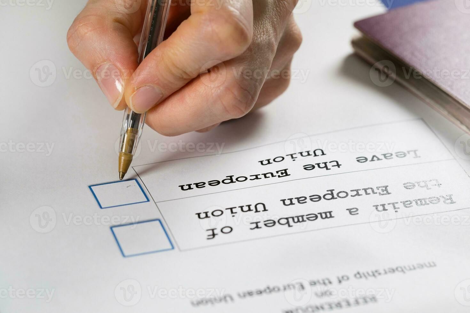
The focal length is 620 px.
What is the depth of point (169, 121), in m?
0.26
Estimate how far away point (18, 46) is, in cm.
32.2
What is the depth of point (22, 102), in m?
0.29
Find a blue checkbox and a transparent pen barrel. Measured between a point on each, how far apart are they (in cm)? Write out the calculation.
Blue checkbox: pixel (142, 238), depth ≈ 23.2 cm
Transparent pen barrel: pixel (131, 131), depth ≈ 25.5 cm
Gap across the image ≈ 4.2 cm
Depth gap = 25.5 − 23.2 = 2.3 cm
Total distance = √(gap across the image² + depth gap²) = √(4.2² + 2.3²) = 4.8 cm
